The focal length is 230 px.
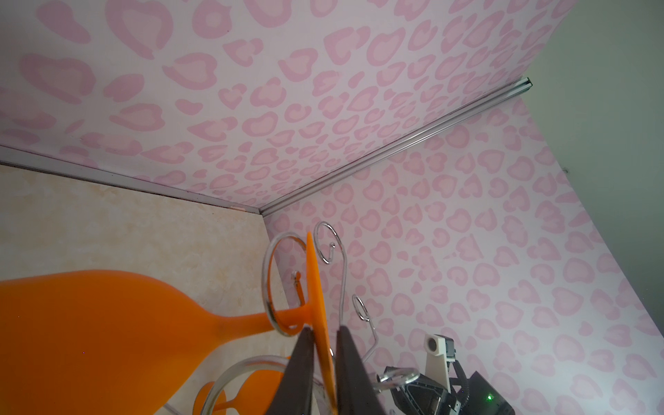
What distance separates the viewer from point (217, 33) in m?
0.285

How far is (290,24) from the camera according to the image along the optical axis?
311mm

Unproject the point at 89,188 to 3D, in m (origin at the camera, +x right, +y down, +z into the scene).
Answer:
(-0.359, -0.027, 0.355)

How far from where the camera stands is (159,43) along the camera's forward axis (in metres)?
0.269

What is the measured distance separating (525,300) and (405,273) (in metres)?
0.340

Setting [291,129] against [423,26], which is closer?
[423,26]

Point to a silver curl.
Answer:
[267,280]

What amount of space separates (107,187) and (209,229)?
219 millimetres

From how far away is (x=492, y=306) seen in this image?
69.8 centimetres

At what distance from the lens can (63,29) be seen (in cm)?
22.6

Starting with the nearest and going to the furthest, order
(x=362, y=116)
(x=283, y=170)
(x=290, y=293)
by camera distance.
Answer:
(x=362, y=116) → (x=283, y=170) → (x=290, y=293)

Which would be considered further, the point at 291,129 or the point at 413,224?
the point at 413,224

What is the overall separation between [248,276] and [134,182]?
0.336m

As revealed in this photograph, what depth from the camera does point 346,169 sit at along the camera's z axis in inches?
32.53

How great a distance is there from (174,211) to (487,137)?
0.906 metres

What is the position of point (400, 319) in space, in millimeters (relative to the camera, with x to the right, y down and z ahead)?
(254, 342, 758)

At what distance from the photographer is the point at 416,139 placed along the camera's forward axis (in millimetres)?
778

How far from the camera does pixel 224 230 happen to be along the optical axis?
62.2 cm
